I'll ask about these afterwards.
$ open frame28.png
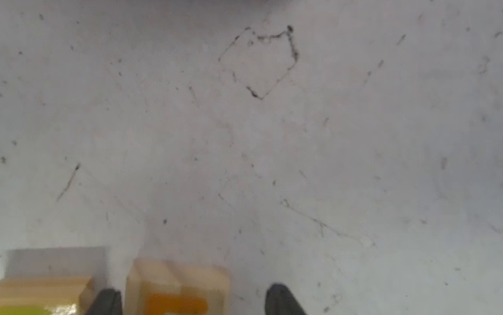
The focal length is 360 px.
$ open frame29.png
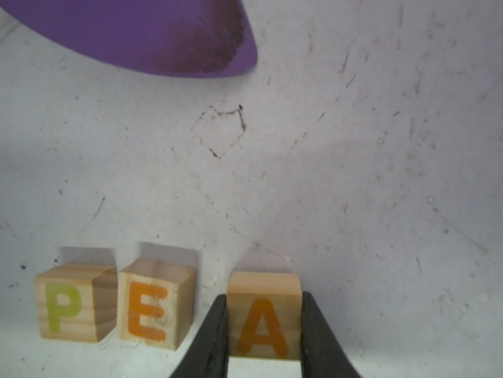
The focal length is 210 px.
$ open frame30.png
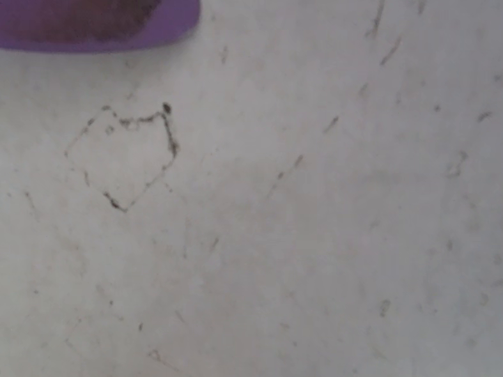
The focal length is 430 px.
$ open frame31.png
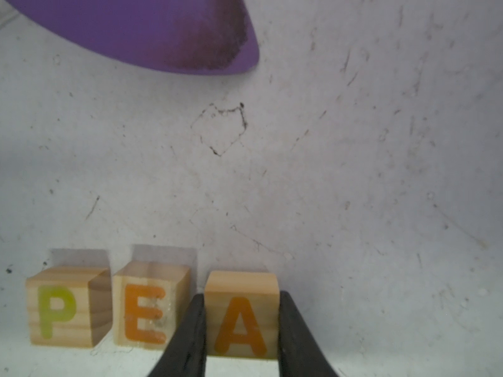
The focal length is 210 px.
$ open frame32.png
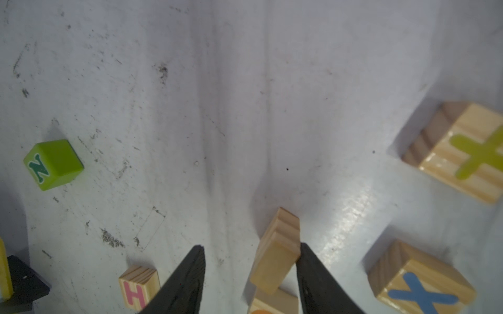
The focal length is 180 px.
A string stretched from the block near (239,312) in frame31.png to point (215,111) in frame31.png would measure 8.1 centimeters.
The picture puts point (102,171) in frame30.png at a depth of 9.5 centimeters.
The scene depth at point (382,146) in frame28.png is 12.5 centimeters.
